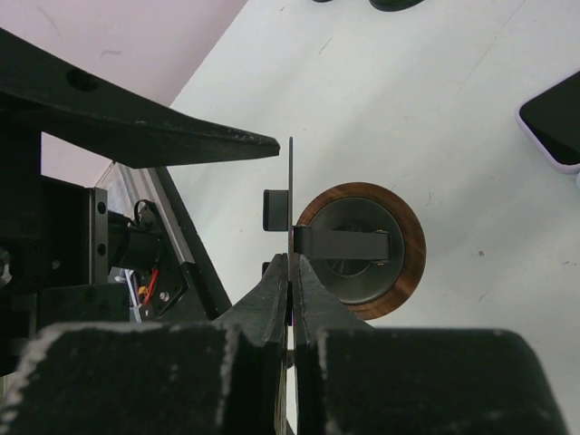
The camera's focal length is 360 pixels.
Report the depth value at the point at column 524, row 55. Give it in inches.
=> It's 12.6 inches away.
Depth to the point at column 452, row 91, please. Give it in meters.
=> Somewhere near 0.352 meters.
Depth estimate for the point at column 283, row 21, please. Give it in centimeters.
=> 54.5 centimeters from the camera.
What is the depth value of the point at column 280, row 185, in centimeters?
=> Somewhere near 45.4 centimeters.
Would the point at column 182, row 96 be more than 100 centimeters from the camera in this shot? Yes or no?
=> no
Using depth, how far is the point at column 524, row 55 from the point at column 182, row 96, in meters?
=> roughly 0.547 meters
